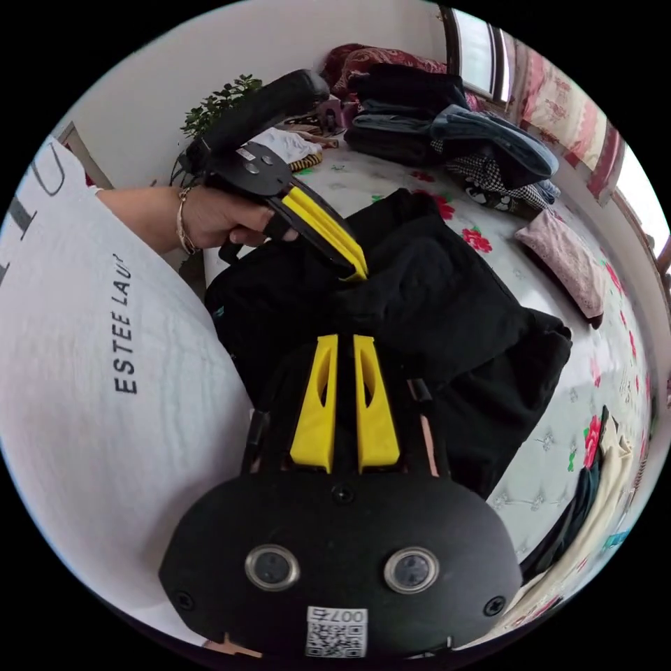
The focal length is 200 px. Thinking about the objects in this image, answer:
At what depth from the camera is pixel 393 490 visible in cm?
4.4

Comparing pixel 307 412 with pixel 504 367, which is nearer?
pixel 307 412

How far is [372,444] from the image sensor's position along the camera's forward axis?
0.06 metres

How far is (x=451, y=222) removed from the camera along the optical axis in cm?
38.5

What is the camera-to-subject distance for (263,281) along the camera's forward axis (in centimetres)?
33.5

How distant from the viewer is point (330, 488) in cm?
4.6

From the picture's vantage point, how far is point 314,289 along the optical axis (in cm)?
31.0

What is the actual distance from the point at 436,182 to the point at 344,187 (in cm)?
31.3

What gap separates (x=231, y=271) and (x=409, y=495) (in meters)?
0.43

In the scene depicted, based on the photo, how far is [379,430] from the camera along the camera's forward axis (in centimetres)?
6.6

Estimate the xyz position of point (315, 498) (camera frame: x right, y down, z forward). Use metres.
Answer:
(-0.006, 0.042, 0.043)

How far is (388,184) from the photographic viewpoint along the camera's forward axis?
452 millimetres

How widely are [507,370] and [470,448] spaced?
12.7 centimetres

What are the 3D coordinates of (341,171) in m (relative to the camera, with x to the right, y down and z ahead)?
(0.014, -0.560, 0.496)

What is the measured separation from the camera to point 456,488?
42mm

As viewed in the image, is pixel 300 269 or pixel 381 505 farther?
pixel 300 269

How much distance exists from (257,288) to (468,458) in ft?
1.39

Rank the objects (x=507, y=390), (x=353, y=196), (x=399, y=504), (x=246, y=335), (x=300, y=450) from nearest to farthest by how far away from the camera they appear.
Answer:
(x=399, y=504) < (x=300, y=450) < (x=507, y=390) < (x=246, y=335) < (x=353, y=196)

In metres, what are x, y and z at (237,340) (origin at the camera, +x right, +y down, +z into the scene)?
(-0.163, -0.004, 0.299)

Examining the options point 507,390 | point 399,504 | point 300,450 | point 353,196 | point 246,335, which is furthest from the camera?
point 353,196

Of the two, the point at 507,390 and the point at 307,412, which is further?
the point at 507,390

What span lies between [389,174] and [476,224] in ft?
1.04

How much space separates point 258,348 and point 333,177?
0.57 metres
